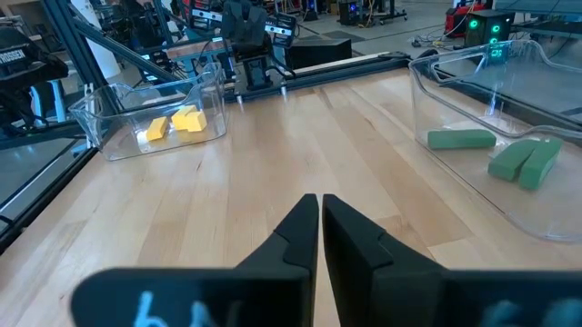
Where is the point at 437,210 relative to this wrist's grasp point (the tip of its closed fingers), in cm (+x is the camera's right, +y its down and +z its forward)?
(13.5, 3.0, 17.7)

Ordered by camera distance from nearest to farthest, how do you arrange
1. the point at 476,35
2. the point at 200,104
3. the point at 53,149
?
the point at 200,104, the point at 53,149, the point at 476,35

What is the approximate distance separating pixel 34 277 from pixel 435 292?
39.8cm

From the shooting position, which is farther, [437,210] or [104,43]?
[104,43]

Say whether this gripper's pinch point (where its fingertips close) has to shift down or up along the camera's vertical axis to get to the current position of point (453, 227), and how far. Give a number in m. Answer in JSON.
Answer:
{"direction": "down", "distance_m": 0.042}

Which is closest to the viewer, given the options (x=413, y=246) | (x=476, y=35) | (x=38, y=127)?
(x=413, y=246)

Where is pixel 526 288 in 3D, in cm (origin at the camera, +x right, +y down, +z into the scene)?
(2.7, 1.5, 3.3)

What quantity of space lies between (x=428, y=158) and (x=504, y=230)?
0.452ft

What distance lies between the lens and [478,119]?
43.8cm

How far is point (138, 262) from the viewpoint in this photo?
0.29 metres

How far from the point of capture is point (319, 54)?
2.47 m

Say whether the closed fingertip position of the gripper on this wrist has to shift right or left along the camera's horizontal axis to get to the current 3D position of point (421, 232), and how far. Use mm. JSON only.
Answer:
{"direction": "right", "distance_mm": 109}

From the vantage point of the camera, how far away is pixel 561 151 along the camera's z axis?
13.14 inches

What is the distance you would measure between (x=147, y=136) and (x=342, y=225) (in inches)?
22.67

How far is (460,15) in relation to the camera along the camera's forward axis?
3795 mm

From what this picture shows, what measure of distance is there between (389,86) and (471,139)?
0.907ft

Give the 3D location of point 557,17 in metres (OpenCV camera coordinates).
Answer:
(2.530, -1.352, 2.733)

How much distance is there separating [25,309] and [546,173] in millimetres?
525

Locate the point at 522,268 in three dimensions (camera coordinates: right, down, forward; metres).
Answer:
(0.175, 0.081, 0.217)

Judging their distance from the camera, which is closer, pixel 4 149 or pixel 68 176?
pixel 68 176

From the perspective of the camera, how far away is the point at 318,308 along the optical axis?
0.696 ft

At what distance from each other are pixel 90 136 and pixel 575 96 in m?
0.79

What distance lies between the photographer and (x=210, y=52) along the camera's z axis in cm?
176.4

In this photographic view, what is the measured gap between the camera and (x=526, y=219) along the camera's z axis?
10.14 inches

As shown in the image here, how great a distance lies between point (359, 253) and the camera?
6.5cm

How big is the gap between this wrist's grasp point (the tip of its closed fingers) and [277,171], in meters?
0.30
